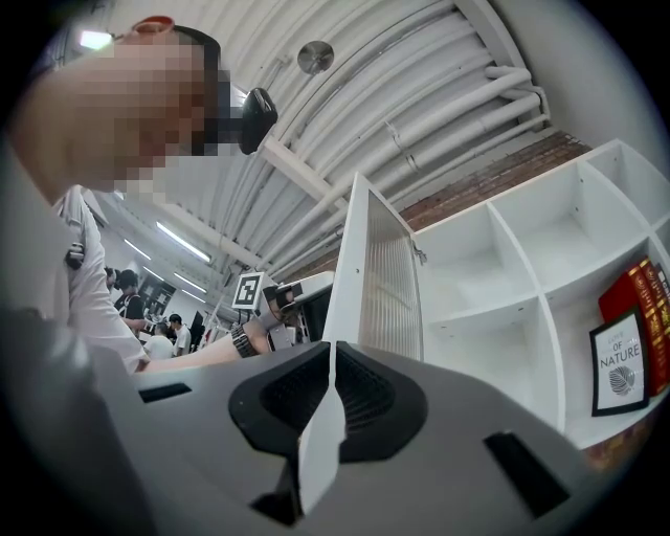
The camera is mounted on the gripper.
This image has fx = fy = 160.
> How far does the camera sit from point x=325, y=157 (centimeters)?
122.3 centimeters
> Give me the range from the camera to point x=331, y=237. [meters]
1.458 meters
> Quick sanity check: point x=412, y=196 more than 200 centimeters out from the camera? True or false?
false
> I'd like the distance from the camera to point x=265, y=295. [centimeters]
22.8 centimeters
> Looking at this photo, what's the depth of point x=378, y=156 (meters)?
0.831 meters
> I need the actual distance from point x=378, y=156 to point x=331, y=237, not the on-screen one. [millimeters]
799 millimeters
